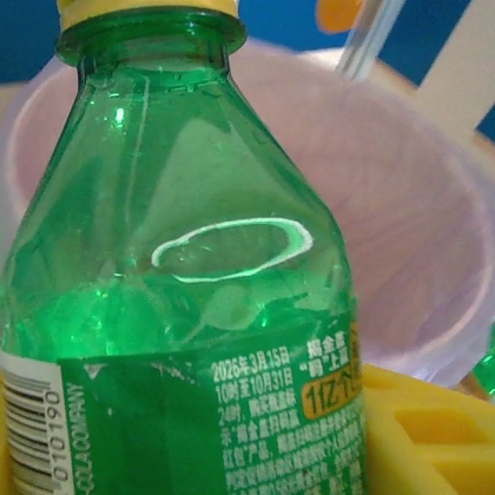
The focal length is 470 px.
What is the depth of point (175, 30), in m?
0.073
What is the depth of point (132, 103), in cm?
7.1
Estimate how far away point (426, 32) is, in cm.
70.2
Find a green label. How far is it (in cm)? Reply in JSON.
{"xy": [258, 415], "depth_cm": 5.3}
